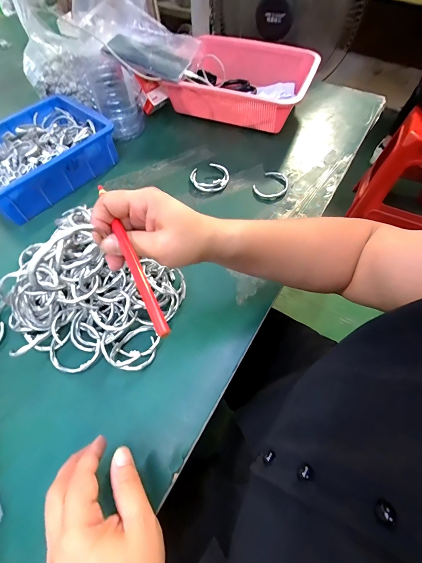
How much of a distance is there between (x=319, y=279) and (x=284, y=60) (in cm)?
55.9

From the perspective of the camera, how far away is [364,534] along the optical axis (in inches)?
6.01

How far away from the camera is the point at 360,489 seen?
167 millimetres

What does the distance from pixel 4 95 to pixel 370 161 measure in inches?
69.89

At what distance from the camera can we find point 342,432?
19.5 cm

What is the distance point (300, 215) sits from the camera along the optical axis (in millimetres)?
468

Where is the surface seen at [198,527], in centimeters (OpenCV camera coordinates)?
(-1.5, 29.0, 33.1)

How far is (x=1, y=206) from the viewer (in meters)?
0.43

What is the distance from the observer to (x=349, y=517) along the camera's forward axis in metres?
0.16

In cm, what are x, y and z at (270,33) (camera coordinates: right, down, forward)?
(14.8, -61.3, 69.2)

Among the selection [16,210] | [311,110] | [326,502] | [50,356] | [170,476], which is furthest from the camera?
[311,110]

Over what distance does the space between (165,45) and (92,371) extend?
2.078ft

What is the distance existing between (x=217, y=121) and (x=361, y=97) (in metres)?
0.34

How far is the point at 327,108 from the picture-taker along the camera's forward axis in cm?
61.5

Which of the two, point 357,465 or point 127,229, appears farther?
point 127,229

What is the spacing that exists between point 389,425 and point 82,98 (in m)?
0.71

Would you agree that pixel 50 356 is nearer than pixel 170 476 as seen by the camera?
No

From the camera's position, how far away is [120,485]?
0.720ft

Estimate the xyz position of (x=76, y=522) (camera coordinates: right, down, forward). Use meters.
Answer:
(-0.091, 0.164, 0.191)

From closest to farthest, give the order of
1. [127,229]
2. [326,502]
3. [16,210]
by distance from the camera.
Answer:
[326,502], [127,229], [16,210]

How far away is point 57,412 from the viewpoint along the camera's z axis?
1.066ft

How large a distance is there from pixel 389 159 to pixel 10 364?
132.0 cm

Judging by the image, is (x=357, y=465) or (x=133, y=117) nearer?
(x=357, y=465)
